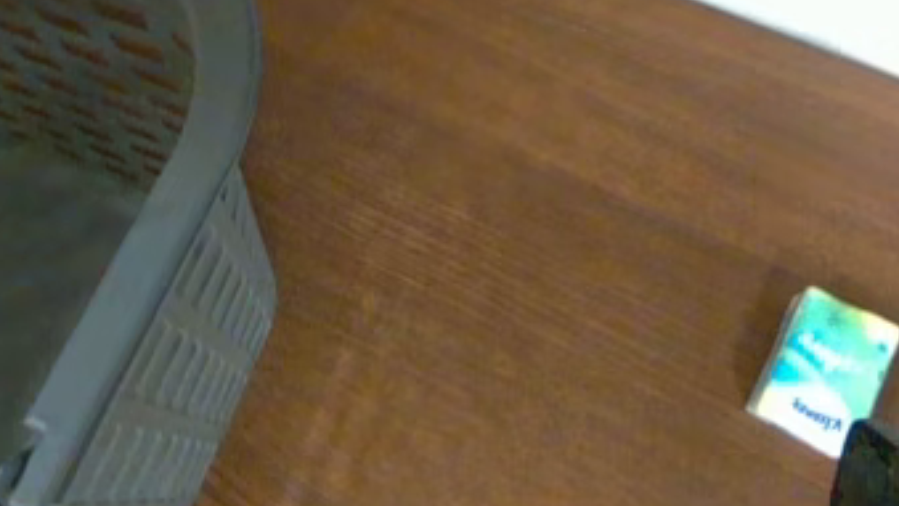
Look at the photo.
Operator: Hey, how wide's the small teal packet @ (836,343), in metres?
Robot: about 0.054 m
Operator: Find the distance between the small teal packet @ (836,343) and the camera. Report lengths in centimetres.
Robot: about 45.9 cm
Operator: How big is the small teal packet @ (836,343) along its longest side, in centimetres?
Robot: about 7.7 cm
